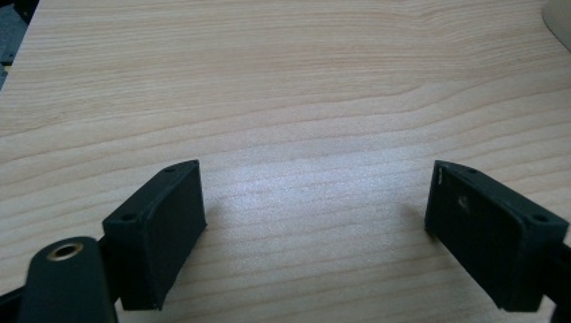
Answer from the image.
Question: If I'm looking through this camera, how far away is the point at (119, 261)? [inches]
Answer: About 2.5 in.

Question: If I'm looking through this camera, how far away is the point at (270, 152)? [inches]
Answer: About 4.6 in.

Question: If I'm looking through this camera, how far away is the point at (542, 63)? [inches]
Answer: About 5.5 in.

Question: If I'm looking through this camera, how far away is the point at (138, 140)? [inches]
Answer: About 4.7 in.

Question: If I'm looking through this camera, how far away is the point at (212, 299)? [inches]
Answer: About 3.6 in.

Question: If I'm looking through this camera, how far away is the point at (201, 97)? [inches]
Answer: About 5.2 in.

